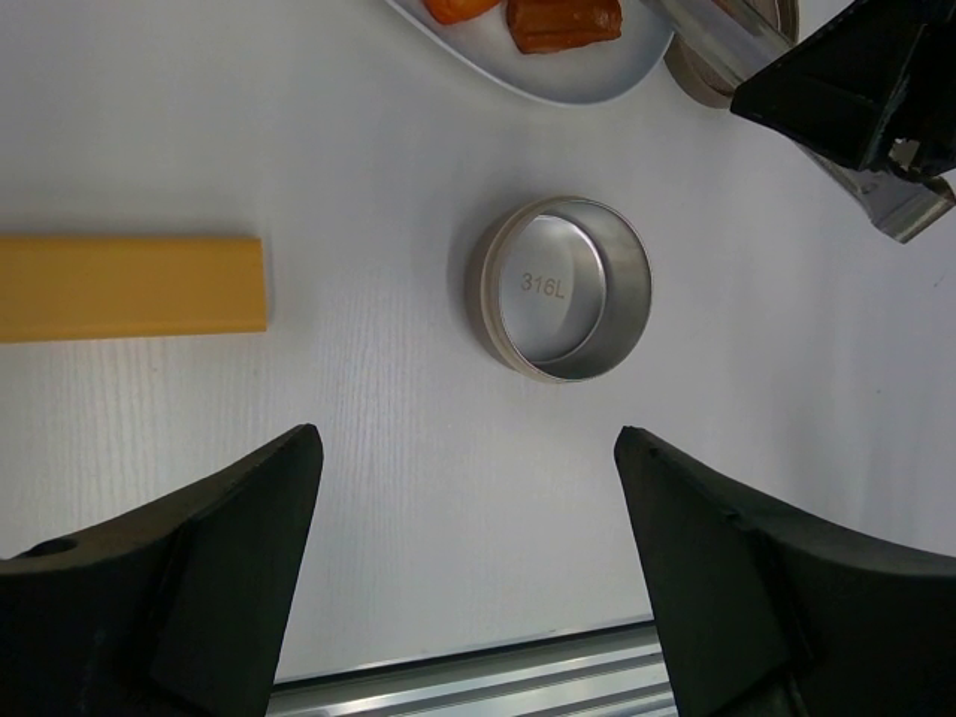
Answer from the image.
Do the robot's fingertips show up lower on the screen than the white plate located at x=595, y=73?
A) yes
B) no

A

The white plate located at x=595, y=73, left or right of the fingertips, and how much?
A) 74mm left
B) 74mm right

B

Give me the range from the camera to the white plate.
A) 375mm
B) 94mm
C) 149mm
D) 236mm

A

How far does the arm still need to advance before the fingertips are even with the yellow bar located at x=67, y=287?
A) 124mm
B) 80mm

A

